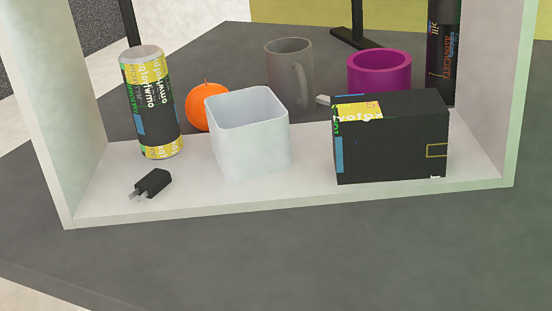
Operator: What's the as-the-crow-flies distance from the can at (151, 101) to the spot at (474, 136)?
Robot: 38.5 cm
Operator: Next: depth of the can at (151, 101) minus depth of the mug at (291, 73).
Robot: -10.5 cm
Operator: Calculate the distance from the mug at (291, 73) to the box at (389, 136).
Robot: 22.3 cm
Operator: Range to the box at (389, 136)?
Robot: 58.4 cm
